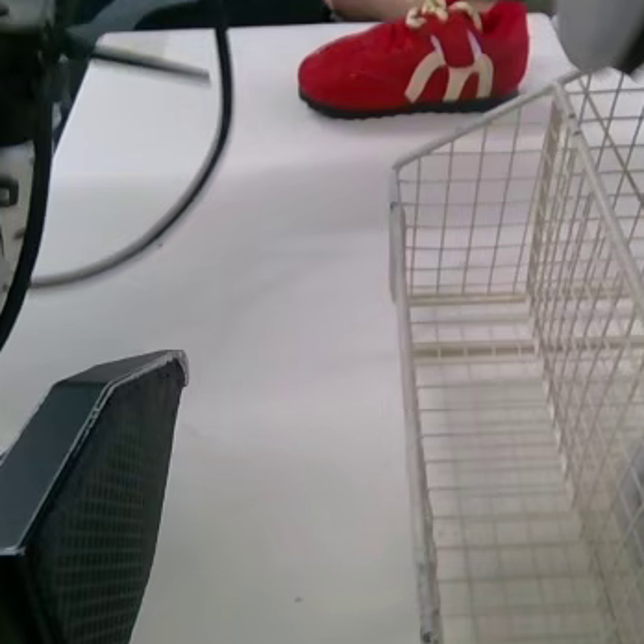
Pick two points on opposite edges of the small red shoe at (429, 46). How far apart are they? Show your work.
True span ≈ 15.2 cm
Opposite edges: (313, 53), (528, 41)
Apparent span = sqrt((528 - 313)^2 + (53 - 41)^2) = 215 px
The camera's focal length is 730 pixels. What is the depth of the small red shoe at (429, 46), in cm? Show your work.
Depth = focal length * true span / apparent span = 730 * 15.2 / 215 = 51.6 cm
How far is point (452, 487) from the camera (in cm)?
29.7
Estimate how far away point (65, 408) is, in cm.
7.3
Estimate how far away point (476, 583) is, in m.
0.268
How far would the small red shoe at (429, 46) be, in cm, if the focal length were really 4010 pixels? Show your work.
Depth = focal length * true span / apparent span = 4010 * 15.2 / 215 = 283.5 cm
